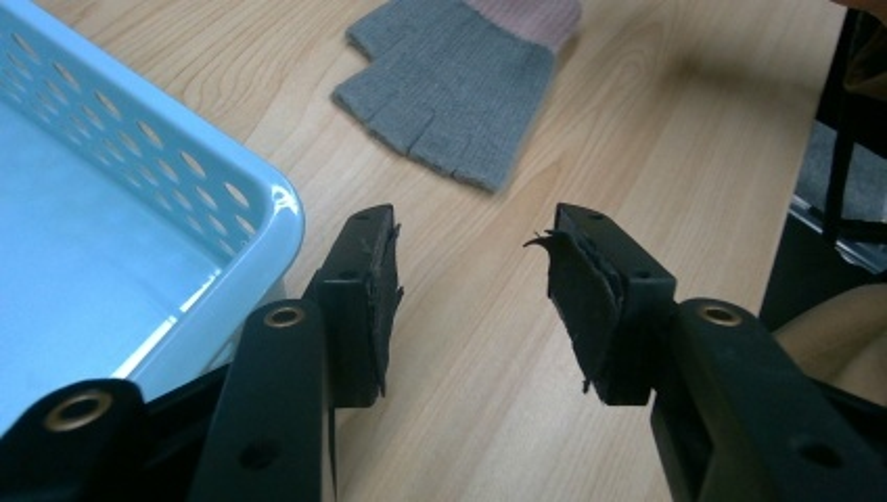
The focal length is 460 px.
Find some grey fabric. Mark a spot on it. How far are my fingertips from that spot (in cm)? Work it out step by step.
Where the fingertips would meet: pixel (484, 259), depth ~ 11.2 cm
Grey fabric: pixel (444, 99), depth ~ 23.3 cm
Ahead = object depth - fingertip depth = 23.3 - 11.2 = 12.1 cm
Right of the fingertips ~ -0.9 cm
Down from the fingertips ~ -8.0 cm
Total distance = sqrt(ahead**2 + right**2 + down**2) = sqrt(12.1**2 + (-0.9)**2 + (-8.0)**2) = 14.5 cm
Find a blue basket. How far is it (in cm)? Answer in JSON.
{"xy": [151, 222], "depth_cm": 17.9}
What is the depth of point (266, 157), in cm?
20.5
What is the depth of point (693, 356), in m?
0.065
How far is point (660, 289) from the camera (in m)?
0.074
